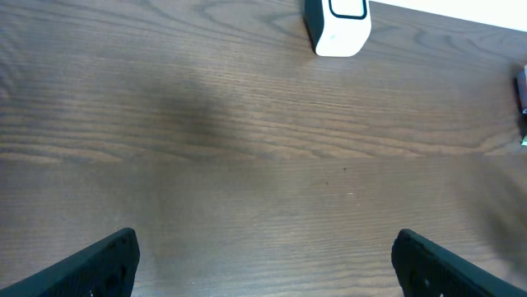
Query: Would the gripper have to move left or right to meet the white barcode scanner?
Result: Right
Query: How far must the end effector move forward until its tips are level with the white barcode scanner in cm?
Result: About 38.0 centimeters
